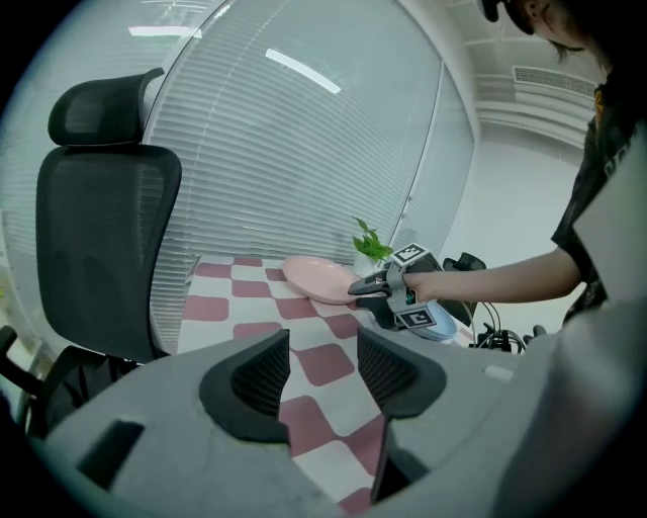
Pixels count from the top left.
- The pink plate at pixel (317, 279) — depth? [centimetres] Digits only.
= 48.2
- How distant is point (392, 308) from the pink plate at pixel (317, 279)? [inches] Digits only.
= 10.3
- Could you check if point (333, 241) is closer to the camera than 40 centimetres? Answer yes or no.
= No
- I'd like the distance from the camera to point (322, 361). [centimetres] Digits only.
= 21.6
